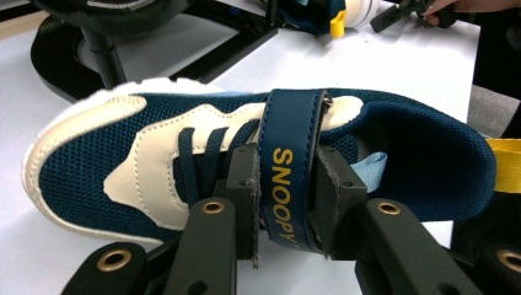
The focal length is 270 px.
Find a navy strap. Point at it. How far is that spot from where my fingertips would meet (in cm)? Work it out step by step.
Where the fingertips would meet: pixel (283, 165), depth ≈ 11.4 cm
Navy strap: pixel (290, 127), depth ≈ 10.0 cm
Ahead = object depth - fingertip depth = 10.0 - 11.4 = -1.4 cm
Right of the fingertips ≈ 0.2 cm
Down from the fingertips ≈ -1.5 cm
Straight-line distance = sqrt(ahead^2 + right^2 + down^2) = sqrt((-1.4)^2 + 0.2^2 + (-1.5)^2) = 2.1 cm
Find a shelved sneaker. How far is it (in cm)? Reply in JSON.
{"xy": [127, 157], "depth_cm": 11.7}
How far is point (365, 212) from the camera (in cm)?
7.1
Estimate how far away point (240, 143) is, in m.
0.113
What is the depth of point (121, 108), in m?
0.115
